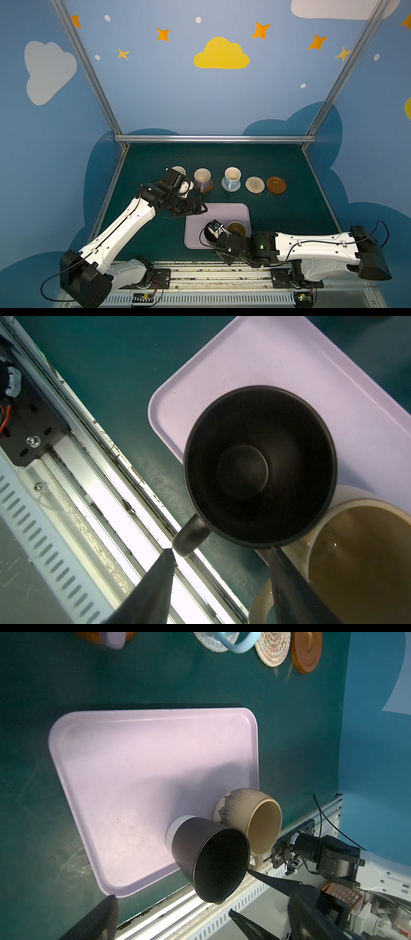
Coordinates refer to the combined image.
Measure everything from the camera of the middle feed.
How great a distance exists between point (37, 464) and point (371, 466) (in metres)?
0.392

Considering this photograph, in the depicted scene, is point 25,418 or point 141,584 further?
point 25,418

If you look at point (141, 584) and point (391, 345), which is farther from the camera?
point (391, 345)

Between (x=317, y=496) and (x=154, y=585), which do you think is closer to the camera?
(x=154, y=585)

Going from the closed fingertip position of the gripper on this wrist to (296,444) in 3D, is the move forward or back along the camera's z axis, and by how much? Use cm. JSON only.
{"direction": "forward", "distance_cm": 3.6}

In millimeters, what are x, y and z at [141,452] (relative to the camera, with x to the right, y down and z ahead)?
(-76, -21, 213)

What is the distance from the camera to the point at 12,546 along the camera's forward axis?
0.705 feet

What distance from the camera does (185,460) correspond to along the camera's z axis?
0.111 meters

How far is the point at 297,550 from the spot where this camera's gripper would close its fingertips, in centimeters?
5.5

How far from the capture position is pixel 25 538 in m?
0.215

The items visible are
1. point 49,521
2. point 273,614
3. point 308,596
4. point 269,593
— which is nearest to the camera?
point 308,596

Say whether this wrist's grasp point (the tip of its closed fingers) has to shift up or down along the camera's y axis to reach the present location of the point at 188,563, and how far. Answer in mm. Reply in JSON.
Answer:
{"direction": "down", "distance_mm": 52}

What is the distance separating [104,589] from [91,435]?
164mm

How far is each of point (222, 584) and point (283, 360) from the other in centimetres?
25.8

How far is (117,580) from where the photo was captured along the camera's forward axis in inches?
8.02

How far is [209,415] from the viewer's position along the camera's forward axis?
0.381 feet

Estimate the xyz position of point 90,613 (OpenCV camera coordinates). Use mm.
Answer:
(-122, 142, 203)

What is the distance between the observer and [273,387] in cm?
10.7

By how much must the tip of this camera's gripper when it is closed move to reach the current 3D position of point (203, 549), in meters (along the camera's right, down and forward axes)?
(-0.007, 0.038, 0.103)

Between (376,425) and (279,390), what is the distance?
0.579 feet

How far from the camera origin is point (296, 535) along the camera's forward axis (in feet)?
0.333

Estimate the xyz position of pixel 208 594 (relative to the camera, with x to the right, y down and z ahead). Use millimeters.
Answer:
(5, 125, 196)

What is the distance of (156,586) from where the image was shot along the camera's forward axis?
7.4 centimetres

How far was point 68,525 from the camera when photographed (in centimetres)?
21.2

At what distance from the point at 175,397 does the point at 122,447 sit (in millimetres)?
85

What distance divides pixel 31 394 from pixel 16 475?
0.092 metres

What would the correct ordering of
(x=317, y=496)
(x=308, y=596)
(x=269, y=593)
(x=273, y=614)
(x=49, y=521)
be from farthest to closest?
(x=49, y=521) → (x=273, y=614) → (x=269, y=593) → (x=317, y=496) → (x=308, y=596)
